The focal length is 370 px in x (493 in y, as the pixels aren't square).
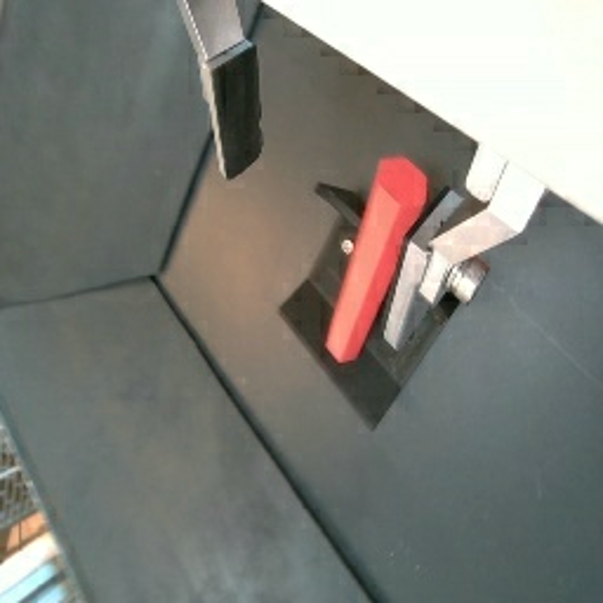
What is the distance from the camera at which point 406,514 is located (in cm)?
34.4

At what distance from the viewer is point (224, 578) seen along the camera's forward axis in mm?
365

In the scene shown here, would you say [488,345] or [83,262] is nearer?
[488,345]

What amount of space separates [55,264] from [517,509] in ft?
1.734

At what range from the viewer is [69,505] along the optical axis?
38.5 centimetres

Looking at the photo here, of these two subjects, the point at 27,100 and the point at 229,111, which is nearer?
the point at 229,111

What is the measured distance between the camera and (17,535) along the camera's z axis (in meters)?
2.044

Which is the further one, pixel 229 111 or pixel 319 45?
pixel 319 45

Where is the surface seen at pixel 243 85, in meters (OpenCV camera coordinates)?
(-0.021, -0.065, 0.148)

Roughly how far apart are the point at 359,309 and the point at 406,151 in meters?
0.118

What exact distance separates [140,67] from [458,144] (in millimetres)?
314

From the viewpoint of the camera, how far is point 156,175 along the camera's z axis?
0.423 metres

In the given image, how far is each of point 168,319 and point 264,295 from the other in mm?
143

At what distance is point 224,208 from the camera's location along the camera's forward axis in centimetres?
41.8

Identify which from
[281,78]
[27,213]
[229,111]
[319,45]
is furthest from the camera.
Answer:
[27,213]

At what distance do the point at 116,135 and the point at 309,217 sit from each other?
0.738 ft

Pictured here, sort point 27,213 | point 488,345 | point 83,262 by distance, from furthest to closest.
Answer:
point 83,262 → point 27,213 → point 488,345

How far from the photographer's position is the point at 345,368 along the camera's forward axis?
0.332 meters

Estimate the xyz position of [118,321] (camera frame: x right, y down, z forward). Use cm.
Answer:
(-22.2, 1.9, 46.2)

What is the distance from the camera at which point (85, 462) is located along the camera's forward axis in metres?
0.400

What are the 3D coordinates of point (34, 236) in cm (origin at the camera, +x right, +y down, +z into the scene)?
(-31.0, -5.8, 43.3)

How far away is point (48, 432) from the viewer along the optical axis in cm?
41.1

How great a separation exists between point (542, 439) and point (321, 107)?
0.284m
